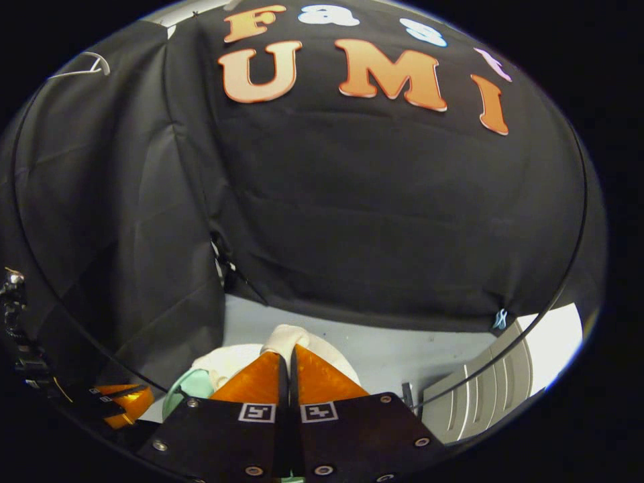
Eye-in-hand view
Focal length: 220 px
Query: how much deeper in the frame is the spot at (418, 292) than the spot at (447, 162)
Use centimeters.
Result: Subtracting the depth of the spot at (447, 162) from that of the spot at (418, 292) gives 31.0 cm.
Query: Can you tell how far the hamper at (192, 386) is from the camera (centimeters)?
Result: The distance between the camera and the hamper at (192, 386) comes out to 29.1 cm.
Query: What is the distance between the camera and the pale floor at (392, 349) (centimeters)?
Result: The depth of the pale floor at (392, 349) is 89.3 cm.
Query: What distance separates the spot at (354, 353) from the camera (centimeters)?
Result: The depth at the spot at (354, 353) is 88.9 cm.
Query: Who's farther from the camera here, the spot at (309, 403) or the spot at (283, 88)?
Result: Seen from the camera, of the spot at (309, 403) and the spot at (283, 88) the further one is the spot at (283, 88).
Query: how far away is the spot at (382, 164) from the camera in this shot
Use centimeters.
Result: The spot at (382, 164) sits 66.5 cm from the camera.
